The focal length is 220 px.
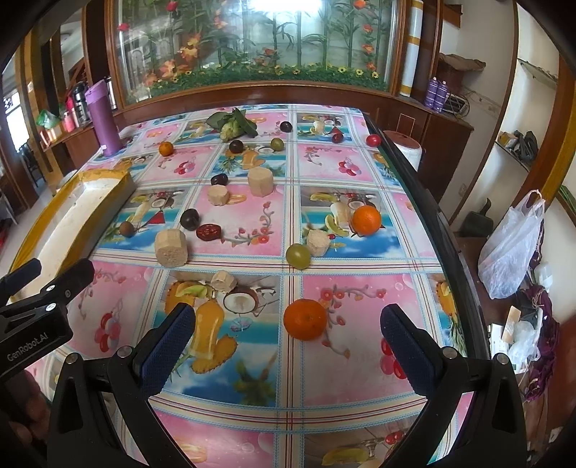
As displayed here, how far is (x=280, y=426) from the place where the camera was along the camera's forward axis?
0.12m

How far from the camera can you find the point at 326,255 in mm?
237

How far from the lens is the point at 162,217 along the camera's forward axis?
0.27 m

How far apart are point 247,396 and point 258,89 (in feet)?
4.37

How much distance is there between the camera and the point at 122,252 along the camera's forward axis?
0.756ft

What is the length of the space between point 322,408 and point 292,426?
0.03 m

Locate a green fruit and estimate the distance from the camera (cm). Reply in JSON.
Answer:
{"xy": [298, 255], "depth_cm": 21.4}

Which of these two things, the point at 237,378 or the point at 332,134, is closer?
the point at 237,378

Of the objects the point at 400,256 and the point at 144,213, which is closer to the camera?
the point at 400,256

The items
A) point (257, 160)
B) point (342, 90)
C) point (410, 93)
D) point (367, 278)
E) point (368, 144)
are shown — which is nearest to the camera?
point (367, 278)

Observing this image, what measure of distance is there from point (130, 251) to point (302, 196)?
0.24 m

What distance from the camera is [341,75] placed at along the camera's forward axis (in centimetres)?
101.9

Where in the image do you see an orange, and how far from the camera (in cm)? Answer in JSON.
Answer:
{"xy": [305, 319], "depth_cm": 16.2}

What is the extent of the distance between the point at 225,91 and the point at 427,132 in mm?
1225

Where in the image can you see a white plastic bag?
(511, 248)

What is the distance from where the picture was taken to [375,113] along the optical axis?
1.12 meters

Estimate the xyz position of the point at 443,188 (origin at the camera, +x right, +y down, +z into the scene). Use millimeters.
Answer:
(1179, -387, 1326)

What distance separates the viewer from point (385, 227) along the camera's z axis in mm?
265

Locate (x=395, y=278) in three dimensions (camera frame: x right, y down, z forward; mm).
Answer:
(117, 41, 216)

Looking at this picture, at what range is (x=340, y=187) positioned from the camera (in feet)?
1.04
